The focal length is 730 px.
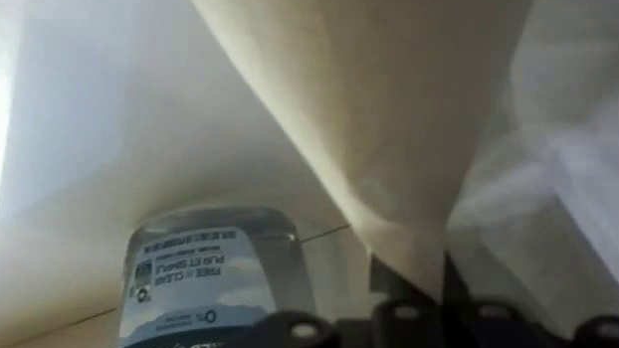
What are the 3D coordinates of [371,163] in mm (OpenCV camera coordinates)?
(11, -2, 132)

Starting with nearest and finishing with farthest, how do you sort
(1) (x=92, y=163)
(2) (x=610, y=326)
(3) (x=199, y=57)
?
(2) (x=610, y=326)
(3) (x=199, y=57)
(1) (x=92, y=163)

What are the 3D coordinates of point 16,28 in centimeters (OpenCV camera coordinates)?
(-8.3, -4.1, 20.4)

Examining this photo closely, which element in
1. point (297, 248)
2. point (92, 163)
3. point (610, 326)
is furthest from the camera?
point (297, 248)

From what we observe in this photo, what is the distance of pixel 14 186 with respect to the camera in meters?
0.282

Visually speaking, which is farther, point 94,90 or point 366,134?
point 94,90

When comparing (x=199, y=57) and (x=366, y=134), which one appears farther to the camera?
(x=199, y=57)

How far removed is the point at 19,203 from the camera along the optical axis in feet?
0.960

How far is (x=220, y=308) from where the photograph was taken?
0.931ft

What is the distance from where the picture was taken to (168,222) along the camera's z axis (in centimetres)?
30.4

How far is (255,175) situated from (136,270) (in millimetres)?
68

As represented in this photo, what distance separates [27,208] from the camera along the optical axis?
296 millimetres

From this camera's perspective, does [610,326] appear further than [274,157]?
No

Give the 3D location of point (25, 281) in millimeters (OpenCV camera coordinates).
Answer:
(-144, 55, 361)

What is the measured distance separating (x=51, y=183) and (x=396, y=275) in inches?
7.16

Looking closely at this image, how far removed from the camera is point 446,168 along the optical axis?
0.442 feet

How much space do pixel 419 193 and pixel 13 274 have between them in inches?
10.98

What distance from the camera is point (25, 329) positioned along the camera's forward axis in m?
0.418

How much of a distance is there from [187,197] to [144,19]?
107 mm

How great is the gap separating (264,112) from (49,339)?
0.249 meters

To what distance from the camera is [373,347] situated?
119 mm

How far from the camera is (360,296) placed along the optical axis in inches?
12.60

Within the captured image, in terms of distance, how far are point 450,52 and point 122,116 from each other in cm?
14.5
